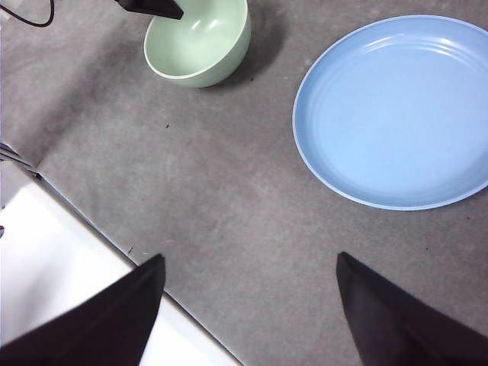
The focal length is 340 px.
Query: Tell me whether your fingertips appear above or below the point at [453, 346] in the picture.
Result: above
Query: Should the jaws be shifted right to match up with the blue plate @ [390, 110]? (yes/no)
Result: yes
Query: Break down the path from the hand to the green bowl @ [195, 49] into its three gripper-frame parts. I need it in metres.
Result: left: 0.073 m, up: 0.070 m, forward: 0.392 m
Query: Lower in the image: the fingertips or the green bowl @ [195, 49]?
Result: the fingertips
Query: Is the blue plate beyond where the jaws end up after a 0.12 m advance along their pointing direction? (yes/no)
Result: yes
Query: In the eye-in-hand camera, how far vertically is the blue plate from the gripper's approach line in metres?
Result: up: 0.014 m
